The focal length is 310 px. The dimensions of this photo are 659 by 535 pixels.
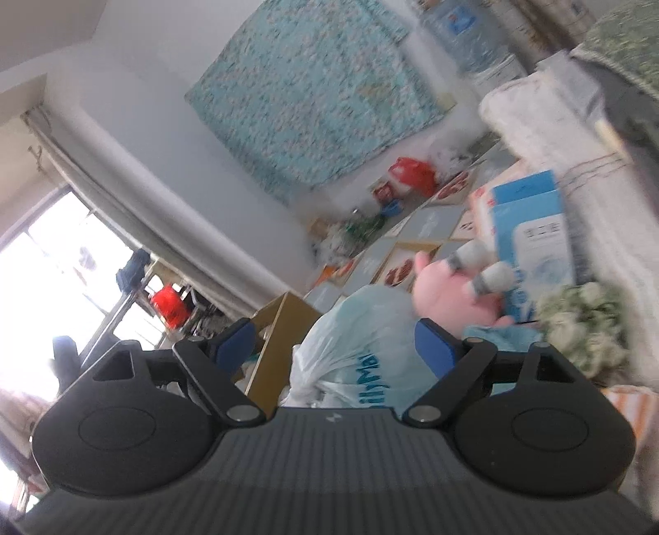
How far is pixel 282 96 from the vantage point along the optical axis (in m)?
1.625

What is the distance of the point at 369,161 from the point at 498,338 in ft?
5.601

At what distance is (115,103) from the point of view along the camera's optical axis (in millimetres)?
1375

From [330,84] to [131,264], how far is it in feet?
6.367

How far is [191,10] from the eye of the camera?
1.301m

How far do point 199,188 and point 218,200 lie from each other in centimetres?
13.5

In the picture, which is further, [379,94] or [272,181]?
[272,181]

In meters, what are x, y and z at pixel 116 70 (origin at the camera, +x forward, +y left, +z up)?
(1.405, 1.478, 1.242)

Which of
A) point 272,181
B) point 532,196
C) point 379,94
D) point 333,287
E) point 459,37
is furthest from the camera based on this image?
point 272,181

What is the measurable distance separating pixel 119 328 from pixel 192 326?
0.851 m

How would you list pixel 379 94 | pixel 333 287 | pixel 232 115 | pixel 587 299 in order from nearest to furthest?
pixel 587 299 < pixel 333 287 < pixel 379 94 < pixel 232 115

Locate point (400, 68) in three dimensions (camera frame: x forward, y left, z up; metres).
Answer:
(1.402, -0.345, 0.984)

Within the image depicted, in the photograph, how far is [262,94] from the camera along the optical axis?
1634 mm

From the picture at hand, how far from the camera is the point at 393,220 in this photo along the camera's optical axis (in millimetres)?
1787

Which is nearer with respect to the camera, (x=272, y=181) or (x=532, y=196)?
(x=532, y=196)

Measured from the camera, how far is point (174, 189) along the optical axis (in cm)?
151.9

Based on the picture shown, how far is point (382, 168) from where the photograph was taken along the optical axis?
5.929ft

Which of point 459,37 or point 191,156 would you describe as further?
point 191,156

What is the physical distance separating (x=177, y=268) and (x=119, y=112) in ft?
3.440

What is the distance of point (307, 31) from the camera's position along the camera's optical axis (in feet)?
4.450

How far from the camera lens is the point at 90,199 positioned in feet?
4.636

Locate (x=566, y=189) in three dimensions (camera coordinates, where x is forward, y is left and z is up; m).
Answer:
(0.204, -0.198, 0.054)

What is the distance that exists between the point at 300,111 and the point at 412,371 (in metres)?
1.724
